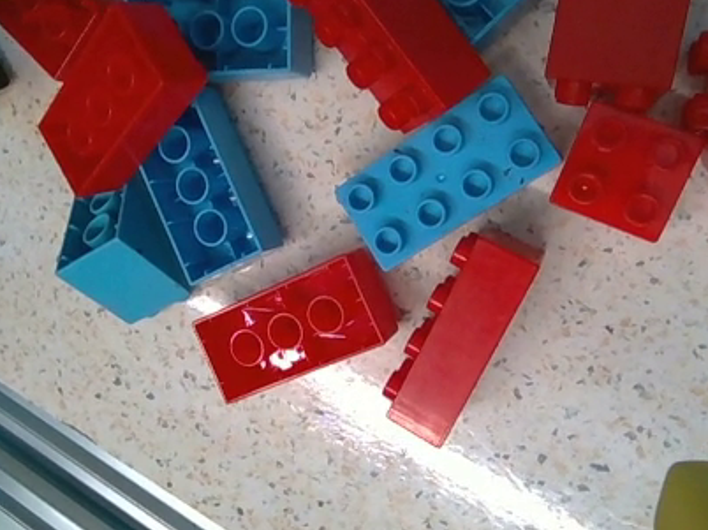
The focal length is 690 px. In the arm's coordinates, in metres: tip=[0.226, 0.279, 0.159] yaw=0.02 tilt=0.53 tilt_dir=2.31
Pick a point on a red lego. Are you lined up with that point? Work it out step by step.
Red lego: pixel (326, 314)
Spot straight below the gripper: (457, 333)
Error right in the image ≈ -0.044 m
Error up in the image ≈ 0.002 m
Image right, in the arm's axes = (cos(yaw), sin(yaw)) = (cos(0.02), sin(0.02)) = (1.000, 0.020)
Image up, in the arm's axes = (-sin(yaw), cos(yaw)) = (-0.020, 1.000)
Move = error right · image right + error up · image up = -0.044 · (1.000, 0.020) + 0.002 · (-0.020, 1.000) = (-0.044, 0.001) m
Goal = tip + move = (0.226, 0.279) + (-0.044, 0.001) = (0.182, 0.280) m
Length of the move = √((-0.044)² + 0.001²) = 0.044 m
Lined up (within 0.02 m)? 0.044 ≥ 0.02, so no
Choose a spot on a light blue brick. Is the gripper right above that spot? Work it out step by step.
Light blue brick: pixel (486, 147)
Spot straight below the gripper: (457, 333)
Error right in the image ≈ 0.007 m
Error up in the image ≈ 0.055 m
Image right, in the arm's axes = (cos(yaw), sin(yaw)) = (cos(0.02), sin(0.02)) = (1.000, 0.020)
Image up, in the arm's axes = (-sin(yaw), cos(yaw)) = (-0.020, 1.000)
Move = error right · image right + error up · image up = 0.007 · (1.000, 0.020) + 0.055 · (-0.020, 1.000) = (0.006, 0.055) m
Goal = tip + move = (0.226, 0.279) + (0.006, 0.055) = (0.232, 0.334) m
Length of the move = √(0.006² + 0.055²) = 0.055 m
Lined up (within 0.02 m)? 0.055 ≥ 0.02, so no
